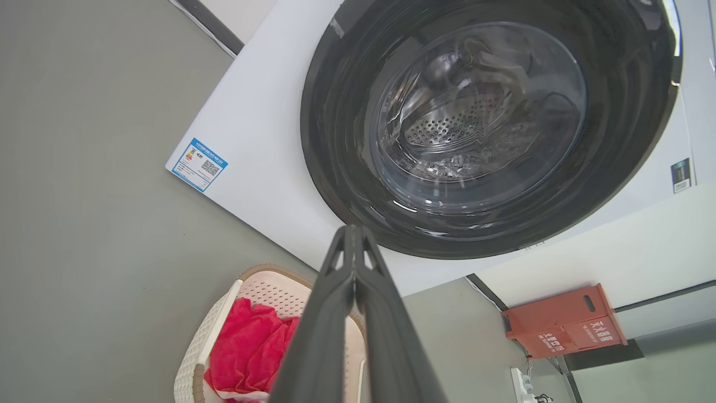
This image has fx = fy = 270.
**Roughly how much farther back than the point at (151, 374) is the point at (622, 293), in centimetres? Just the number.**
119.6

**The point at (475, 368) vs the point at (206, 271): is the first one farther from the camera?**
yes

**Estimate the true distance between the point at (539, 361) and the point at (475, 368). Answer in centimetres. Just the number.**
129.5

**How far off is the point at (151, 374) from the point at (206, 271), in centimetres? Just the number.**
18.1

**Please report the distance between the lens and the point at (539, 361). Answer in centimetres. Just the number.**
201.6

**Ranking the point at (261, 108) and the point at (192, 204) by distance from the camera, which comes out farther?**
point at (192, 204)

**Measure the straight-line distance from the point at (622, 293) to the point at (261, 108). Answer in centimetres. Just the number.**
220.6

